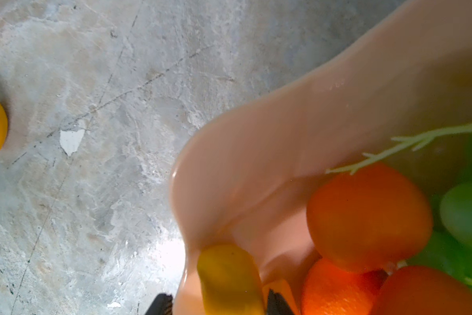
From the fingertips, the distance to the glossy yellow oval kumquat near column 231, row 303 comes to 0.7 centimeters.
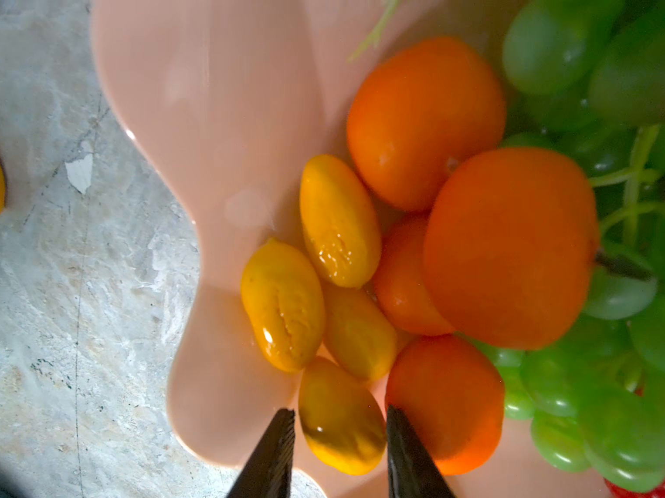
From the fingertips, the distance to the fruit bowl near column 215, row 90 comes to 9.6 centimeters.
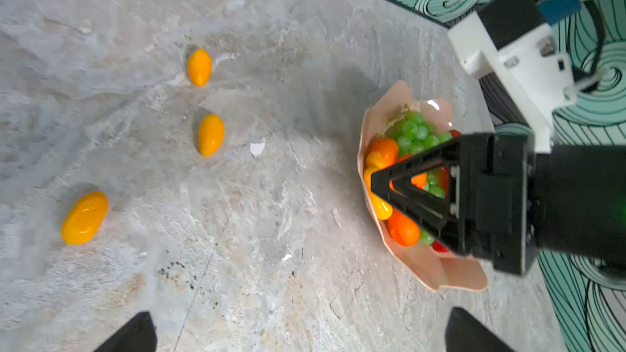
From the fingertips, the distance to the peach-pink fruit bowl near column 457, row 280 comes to 32.7 centimeters.
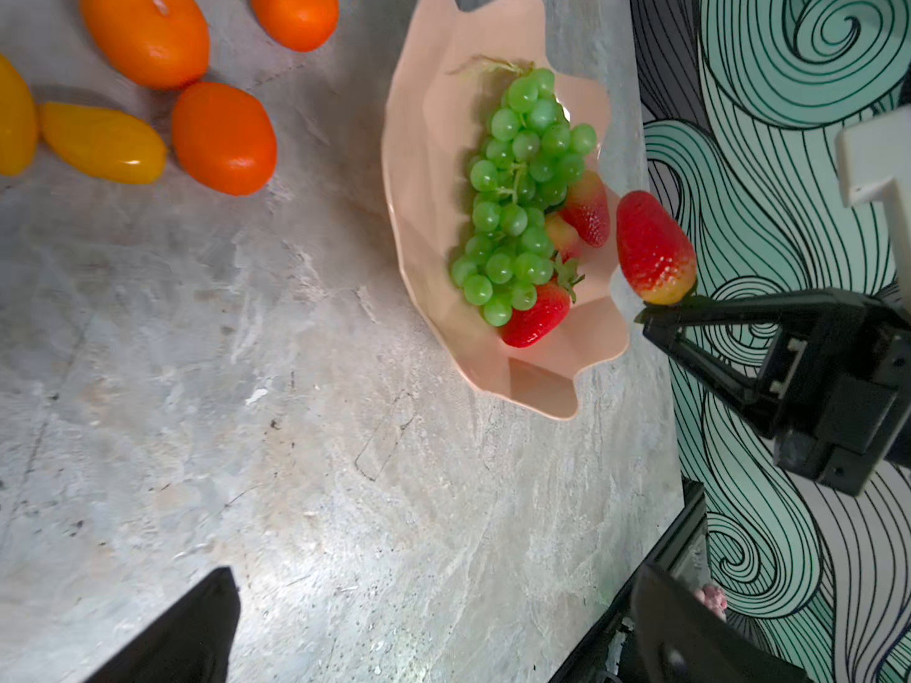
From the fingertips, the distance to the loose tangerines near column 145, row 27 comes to 20.6 centimeters.
